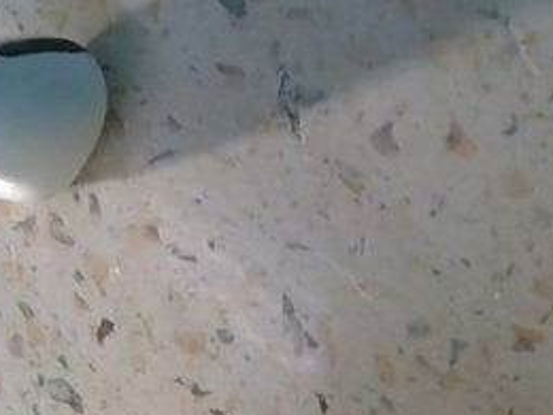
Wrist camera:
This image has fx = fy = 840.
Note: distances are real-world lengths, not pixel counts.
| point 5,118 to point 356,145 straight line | 3.4 cm |
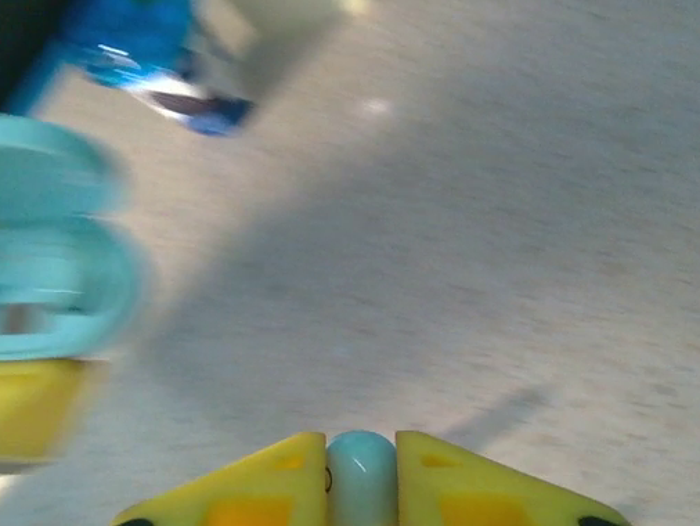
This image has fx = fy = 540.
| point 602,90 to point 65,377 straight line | 30.3 cm |
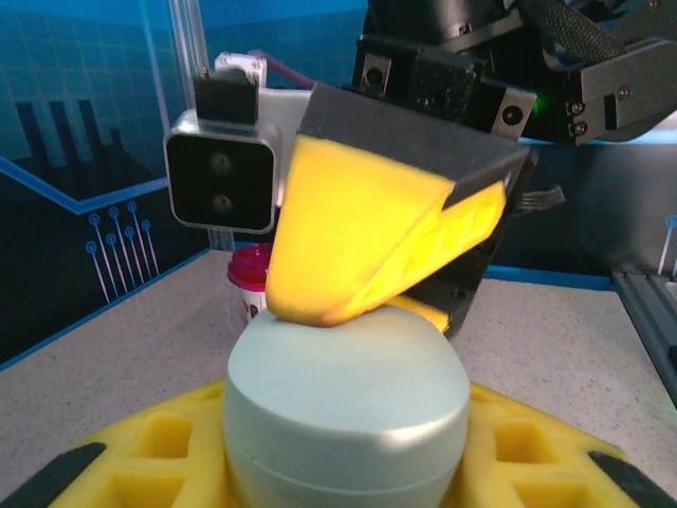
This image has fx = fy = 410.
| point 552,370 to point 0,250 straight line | 66.8 cm |
